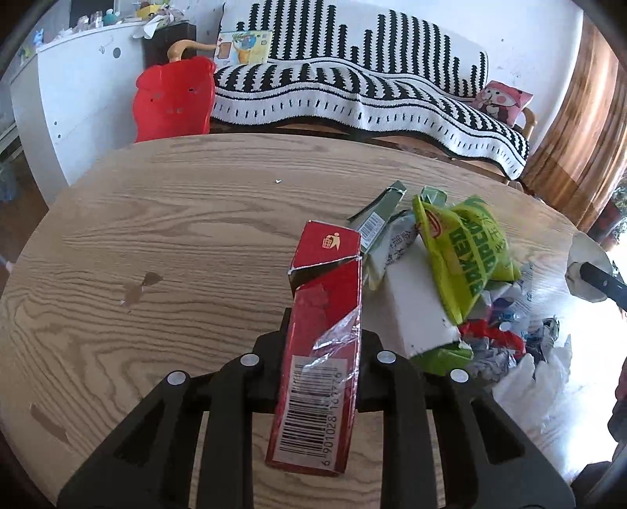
Which one is more distant from the lens: point [260, 354] or the counter seen at [176, 219]?
=> The counter seen at [176, 219] is farther.
Find the distance between the long red carton seen at [319, 345] and the camera. Use cm.
=> About 7.7 cm.
Depth reading at point [134, 375]? Use cm.
=> Looks like 11.5 cm.
I need the actual distance from the counter seen at [176, 219] to the long red carton seen at [319, 345], not the on-screen one. Use cm.
=> Just about 20.3 cm.
Is point [154, 170] more than 50 cm from where the picture was taken? Write 1 for yes and 0 for no.
=> 0
How far into the scene is point [134, 273], counting from the camera? Use cm.
=> It's about 16.6 cm away.
What is the depth value of point [138, 235]? Use cm.
=> I'd estimate 19.3 cm.
For this image, determine the depth of point [295, 240]. Use cm.
=> 20.9 cm from the camera.
